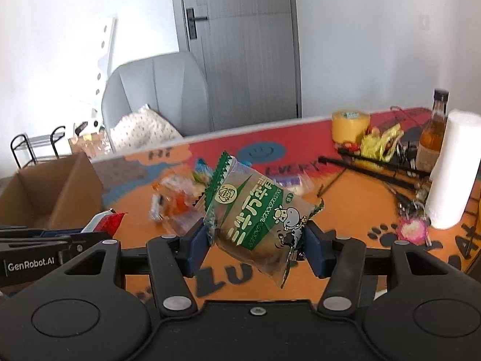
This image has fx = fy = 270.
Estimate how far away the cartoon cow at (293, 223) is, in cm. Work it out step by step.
Physical size ≈ 1.7 cm
Opposite edges: (279, 206), (302, 233)
Size in pixels = √((302 - 279)² + (233 - 206)²) = 35 px
Depth = focal length · physical size / size in pixels = 270 · 1.7 / 35 = 13.1 cm
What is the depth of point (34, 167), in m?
0.346
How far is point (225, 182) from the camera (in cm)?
13.3
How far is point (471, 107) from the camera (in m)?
0.568
